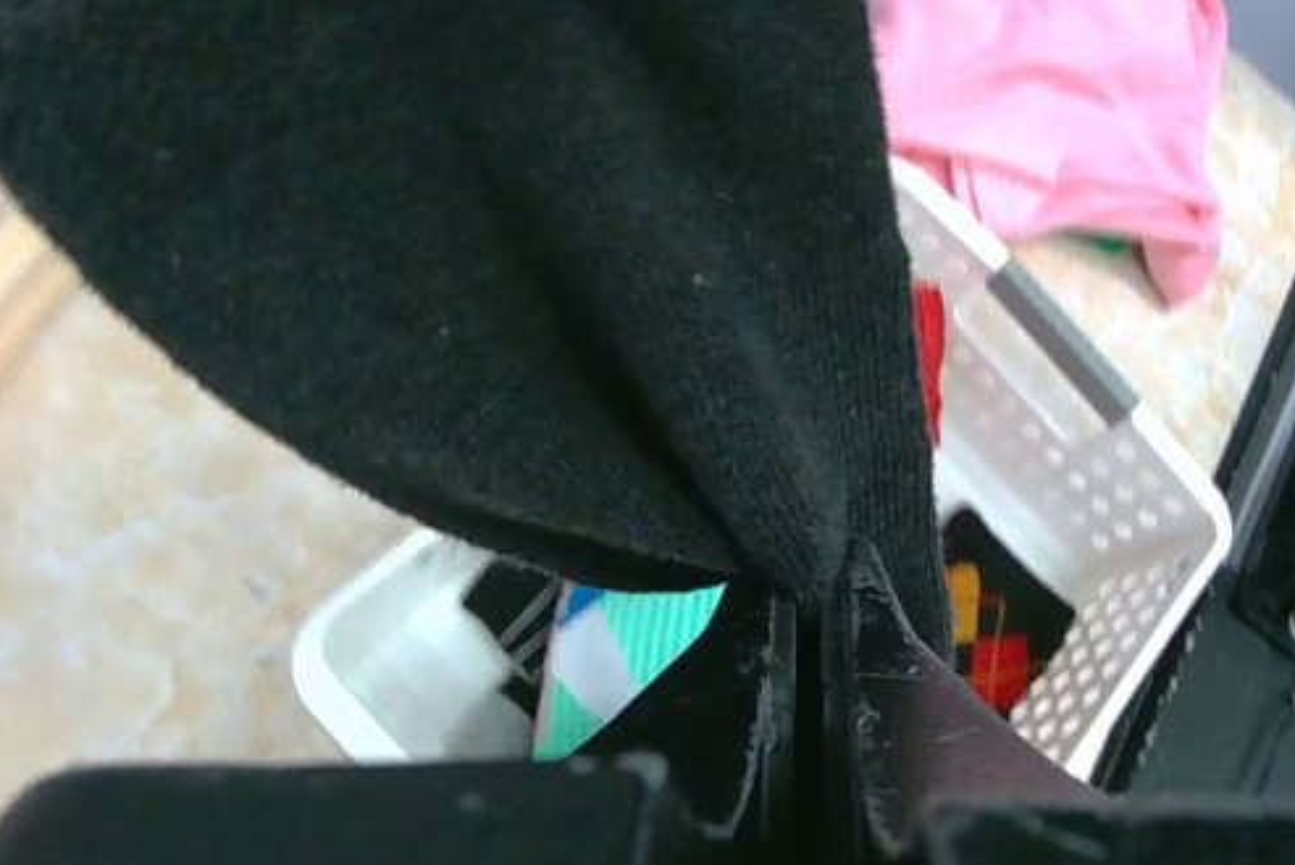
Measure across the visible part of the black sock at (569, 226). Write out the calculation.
Real span ≈ 6.9 cm
Edges: (85, 274), (888, 195)
Apparent span = √((888 − 85)² + (274 − 195)²) = 807 px
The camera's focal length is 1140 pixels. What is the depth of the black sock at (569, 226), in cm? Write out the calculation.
Depth = focal length × real span ÷ apparent span = 1140 × 6.9 ÷ 807 = 9.7 cm
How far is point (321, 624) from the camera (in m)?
0.31
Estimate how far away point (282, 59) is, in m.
0.09
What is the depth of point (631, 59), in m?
0.10
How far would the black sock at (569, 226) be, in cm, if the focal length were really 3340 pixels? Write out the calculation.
Depth = focal length × real span ÷ apparent span = 3340 × 6.9 ÷ 807 = 28.6 cm
